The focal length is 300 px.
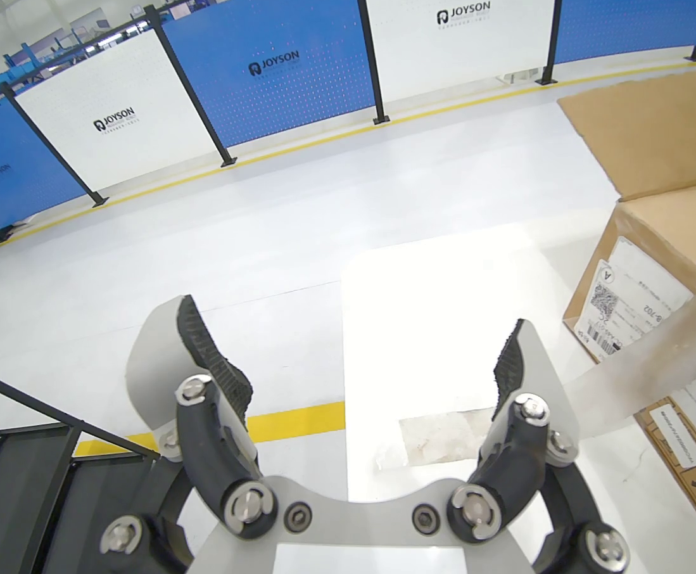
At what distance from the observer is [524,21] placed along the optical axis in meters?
2.297

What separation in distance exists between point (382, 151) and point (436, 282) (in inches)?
85.23

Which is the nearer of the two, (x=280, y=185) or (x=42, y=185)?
(x=280, y=185)

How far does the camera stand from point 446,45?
7.883ft

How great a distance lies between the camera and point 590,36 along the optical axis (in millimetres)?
2358

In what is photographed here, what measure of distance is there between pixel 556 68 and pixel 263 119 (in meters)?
2.620

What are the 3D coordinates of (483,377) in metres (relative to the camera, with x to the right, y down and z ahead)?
(0.151, 0.100, 0.324)

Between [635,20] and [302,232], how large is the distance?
3.286 m

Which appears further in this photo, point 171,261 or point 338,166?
point 338,166

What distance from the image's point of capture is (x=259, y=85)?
2.513 m

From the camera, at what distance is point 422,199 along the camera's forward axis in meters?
1.767

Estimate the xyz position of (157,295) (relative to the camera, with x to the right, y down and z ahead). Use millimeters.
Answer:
(-1064, 47, 1698)

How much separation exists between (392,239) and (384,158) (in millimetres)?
980

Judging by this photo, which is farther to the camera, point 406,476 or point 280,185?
point 280,185

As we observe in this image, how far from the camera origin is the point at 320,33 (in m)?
2.304

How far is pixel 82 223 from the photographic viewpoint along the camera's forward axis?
276.6 cm

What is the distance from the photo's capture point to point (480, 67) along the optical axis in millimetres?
2528

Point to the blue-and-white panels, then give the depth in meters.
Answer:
(270,68), 2.440 meters
